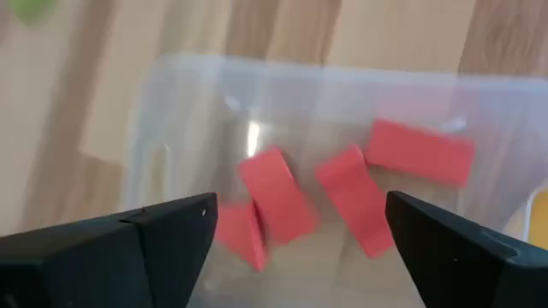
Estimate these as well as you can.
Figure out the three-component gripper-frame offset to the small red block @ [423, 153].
78 millimeters to the right, 1 millimeter up, 60 millimeters forward
